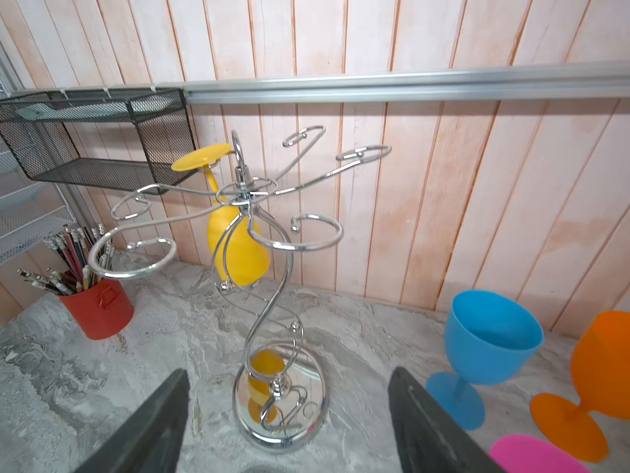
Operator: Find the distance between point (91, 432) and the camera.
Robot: 35.8 cm
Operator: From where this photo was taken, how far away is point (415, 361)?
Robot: 45.9 cm
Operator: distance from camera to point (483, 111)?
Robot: 38.4 cm
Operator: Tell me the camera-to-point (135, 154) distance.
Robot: 55.4 cm
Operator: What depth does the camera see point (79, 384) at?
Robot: 41.0 cm
